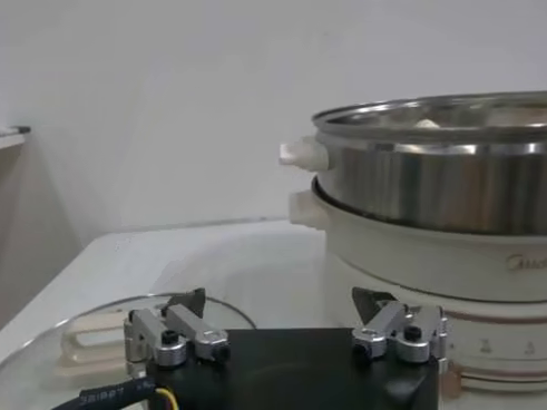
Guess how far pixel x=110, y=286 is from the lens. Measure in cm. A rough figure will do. About 52 cm
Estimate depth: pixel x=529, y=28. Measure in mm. About 618 mm
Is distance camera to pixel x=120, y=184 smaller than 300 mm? No
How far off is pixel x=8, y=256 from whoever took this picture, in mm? About 728 mm
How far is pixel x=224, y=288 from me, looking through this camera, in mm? About 496 mm
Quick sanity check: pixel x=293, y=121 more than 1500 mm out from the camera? No
